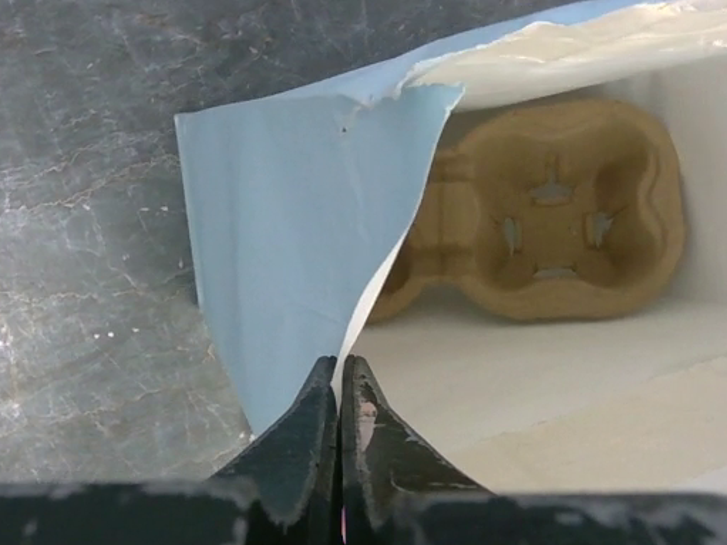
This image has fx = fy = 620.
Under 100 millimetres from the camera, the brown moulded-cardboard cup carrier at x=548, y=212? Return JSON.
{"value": false}
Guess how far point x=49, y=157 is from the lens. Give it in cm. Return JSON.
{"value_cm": 31.6}
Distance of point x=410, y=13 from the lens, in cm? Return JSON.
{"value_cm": 37.7}
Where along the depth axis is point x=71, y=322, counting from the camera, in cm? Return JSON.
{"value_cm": 33.5}
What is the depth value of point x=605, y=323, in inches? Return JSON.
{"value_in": 10.8}
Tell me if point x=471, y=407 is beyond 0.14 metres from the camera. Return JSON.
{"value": true}
